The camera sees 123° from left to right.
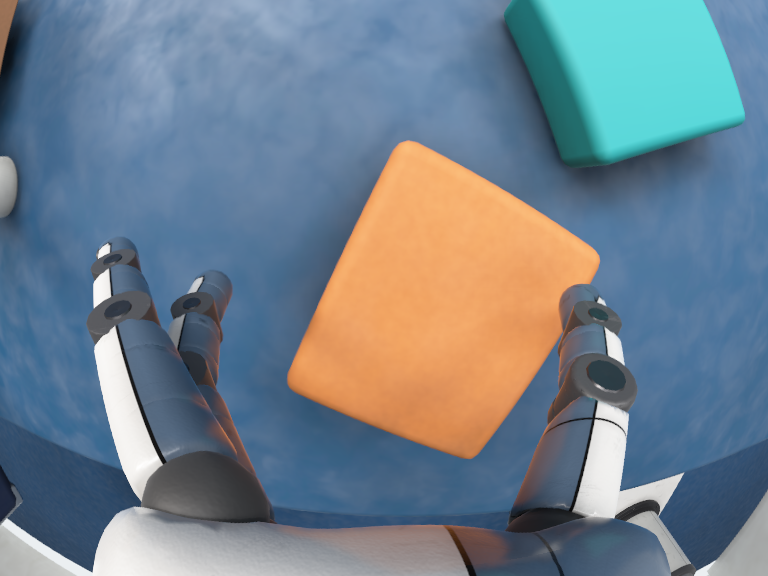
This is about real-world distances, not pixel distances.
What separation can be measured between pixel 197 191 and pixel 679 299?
42.4 cm

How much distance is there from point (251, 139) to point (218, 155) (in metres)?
0.028

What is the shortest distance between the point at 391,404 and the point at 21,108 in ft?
1.539

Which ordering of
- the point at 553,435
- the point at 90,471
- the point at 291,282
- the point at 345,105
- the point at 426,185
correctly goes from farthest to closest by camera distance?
the point at 90,471, the point at 291,282, the point at 345,105, the point at 426,185, the point at 553,435

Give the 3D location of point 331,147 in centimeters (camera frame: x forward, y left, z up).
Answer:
(23.0, 3.6, 9.6)

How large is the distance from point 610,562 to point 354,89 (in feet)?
0.854

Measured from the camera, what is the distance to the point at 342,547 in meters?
0.031

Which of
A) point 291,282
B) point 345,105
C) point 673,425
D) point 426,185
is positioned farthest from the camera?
point 673,425

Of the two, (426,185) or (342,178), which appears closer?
(426,185)

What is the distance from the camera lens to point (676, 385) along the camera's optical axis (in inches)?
11.00

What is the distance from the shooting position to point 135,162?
0.230 m

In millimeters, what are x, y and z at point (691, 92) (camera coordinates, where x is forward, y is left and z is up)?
(157, -213, 135)

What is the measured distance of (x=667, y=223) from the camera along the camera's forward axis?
0.784ft

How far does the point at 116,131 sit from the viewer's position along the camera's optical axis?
0.729ft

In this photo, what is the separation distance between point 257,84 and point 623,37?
25.1cm

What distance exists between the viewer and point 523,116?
0.223m

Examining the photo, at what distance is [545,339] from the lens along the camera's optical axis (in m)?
0.168

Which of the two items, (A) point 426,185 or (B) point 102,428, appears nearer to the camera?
(A) point 426,185

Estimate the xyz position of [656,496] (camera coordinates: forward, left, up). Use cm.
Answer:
(56.4, -63.4, -48.5)

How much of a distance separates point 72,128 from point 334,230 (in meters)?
0.275

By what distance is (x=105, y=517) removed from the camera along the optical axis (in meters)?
1.385

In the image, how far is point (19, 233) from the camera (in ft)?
0.793
